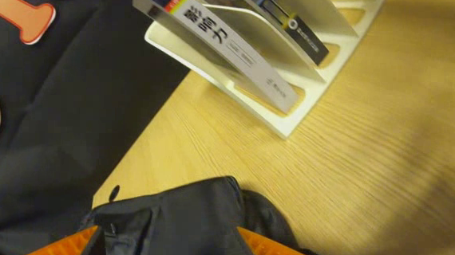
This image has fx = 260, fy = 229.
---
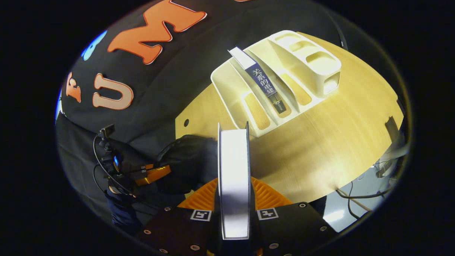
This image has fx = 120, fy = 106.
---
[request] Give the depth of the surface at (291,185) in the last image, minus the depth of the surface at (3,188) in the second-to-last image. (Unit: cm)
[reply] -32.7 centimetres
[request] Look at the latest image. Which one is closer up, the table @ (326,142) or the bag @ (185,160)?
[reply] The table
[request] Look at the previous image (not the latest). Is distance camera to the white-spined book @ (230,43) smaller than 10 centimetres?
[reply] Nope
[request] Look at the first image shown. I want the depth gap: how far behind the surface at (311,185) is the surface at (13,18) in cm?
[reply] 15.2 centimetres
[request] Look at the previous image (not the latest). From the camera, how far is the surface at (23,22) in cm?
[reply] 42.7 centimetres
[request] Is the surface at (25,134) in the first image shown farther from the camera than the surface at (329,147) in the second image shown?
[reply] Yep
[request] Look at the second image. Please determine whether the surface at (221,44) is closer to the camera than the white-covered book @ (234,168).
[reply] Nope
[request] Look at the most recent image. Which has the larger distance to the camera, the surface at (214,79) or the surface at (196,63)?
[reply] The surface at (196,63)
